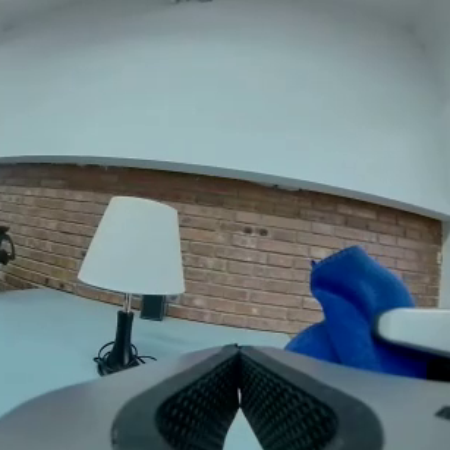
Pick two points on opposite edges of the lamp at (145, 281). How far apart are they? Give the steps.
Physical size ≈ 16.1 cm
Edge pixels: (95, 287), (183, 278)
Apparent size = √((183 - 95)² + (287 - 278)²) = 88 px
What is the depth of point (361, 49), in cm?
107.2
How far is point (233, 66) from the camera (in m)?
1.007
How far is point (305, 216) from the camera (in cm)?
103.3
